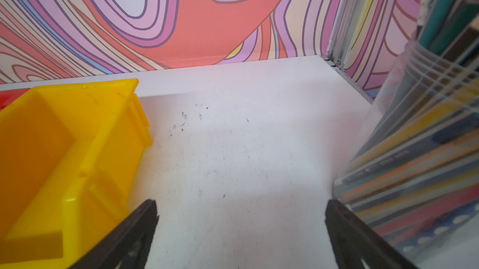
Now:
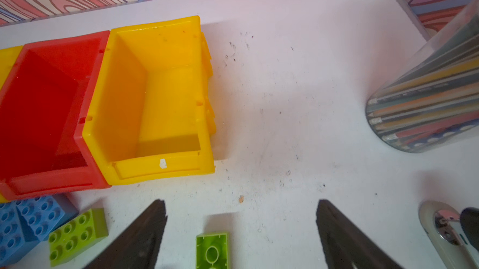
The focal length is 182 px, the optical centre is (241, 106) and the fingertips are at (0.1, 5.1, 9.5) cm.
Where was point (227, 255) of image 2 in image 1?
out of view
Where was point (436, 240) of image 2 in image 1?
out of view
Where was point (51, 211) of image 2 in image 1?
out of view
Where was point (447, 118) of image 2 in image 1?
[429, 202]
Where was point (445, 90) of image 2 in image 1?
[409, 160]
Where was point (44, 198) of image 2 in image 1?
out of view
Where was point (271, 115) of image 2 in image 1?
[211, 199]
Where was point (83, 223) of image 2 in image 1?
out of view
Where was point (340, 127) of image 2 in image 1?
[302, 218]
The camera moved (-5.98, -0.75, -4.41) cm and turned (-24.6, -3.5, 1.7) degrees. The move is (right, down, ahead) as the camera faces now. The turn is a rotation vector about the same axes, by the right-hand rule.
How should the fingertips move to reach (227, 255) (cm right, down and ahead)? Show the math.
Match in image 1: out of view, so can't triangulate
Depth ≈ 18.2 cm
Right of the camera ≈ -1.4 cm
Down from the camera ≈ 13.9 cm
From the fingertips = (right, down, depth) - fingertips = (-1.4, 13.9, 18.2) - (0.1, 5.1, 9.5) = (-1.5, 8.8, 8.7) cm
Would closing now pinch that exact spot? no
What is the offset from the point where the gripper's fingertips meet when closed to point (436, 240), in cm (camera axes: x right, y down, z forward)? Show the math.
Match in image 1: out of view, so can't triangulate
Depth ≈ 17.7 cm
Right of the camera ≈ 19.0 cm
Down from the camera ≈ 12.2 cm
From the fingertips = (right, down, depth) - fingertips = (19.0, 12.2, 17.7) - (0.1, 5.1, 9.5) = (18.9, 7.1, 8.2) cm
Would closing now pinch that exact spot? no
